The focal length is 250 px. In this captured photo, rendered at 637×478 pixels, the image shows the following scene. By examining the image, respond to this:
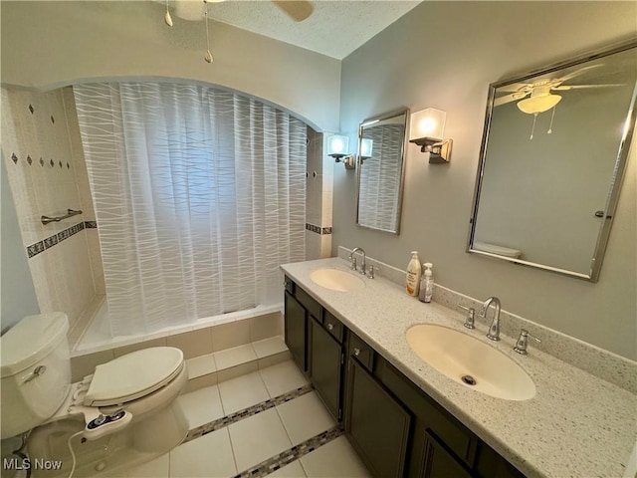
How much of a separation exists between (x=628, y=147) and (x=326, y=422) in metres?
1.85

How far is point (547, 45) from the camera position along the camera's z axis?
92cm

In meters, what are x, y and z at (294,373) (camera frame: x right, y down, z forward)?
(-0.19, 1.04, 1.97)

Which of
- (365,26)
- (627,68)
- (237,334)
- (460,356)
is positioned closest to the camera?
(627,68)

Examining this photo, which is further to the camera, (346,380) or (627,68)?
(346,380)

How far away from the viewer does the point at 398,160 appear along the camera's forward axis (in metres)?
1.57

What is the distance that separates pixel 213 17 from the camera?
5.02ft

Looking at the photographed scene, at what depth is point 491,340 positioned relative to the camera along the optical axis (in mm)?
1043

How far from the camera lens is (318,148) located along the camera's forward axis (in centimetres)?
220

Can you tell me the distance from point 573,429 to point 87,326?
2.73 m

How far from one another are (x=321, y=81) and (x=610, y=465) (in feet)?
7.55

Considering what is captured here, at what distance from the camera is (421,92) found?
140cm

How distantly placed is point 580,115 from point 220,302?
2.33 metres

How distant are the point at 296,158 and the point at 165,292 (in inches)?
57.5

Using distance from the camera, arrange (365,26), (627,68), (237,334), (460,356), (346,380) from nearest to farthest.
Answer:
1. (627,68)
2. (460,356)
3. (346,380)
4. (365,26)
5. (237,334)

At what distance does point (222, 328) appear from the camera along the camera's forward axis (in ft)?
6.63

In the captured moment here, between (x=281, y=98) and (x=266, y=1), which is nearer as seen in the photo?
(x=266, y=1)

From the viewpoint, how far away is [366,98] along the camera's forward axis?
1.78 metres

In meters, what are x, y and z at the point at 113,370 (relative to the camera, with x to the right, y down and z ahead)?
(-1.10, 0.71, 1.36)

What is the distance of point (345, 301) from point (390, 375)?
1.42ft

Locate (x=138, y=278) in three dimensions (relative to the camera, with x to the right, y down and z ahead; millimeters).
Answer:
(-1252, 274, 1771)

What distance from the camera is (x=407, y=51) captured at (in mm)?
1448
